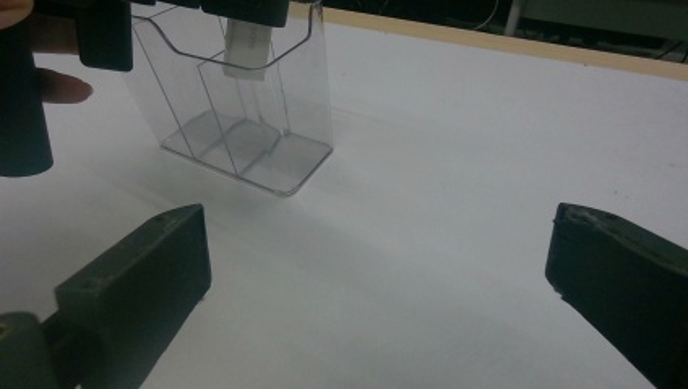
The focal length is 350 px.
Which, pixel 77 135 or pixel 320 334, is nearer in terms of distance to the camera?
pixel 320 334

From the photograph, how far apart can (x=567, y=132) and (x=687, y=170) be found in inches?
2.76

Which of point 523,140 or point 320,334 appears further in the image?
point 523,140

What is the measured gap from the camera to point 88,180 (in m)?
0.249

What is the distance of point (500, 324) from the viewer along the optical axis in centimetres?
16.0

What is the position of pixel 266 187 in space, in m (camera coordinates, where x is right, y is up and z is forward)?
(-0.050, 0.004, 0.230)

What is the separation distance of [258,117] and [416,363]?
0.463ft

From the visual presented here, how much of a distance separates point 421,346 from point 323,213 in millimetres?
93

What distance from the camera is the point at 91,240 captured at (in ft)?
0.686

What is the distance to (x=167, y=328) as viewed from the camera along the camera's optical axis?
0.071 metres

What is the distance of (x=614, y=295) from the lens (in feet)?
0.230

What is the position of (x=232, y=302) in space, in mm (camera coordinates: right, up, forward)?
(-55, -54, 176)

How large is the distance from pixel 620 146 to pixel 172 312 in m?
0.285

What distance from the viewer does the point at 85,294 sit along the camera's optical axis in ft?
0.178

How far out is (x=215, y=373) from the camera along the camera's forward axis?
0.153 meters

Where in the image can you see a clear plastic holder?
[244,122]

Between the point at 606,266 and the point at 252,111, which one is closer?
the point at 606,266

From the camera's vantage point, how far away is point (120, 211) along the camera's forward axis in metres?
0.225
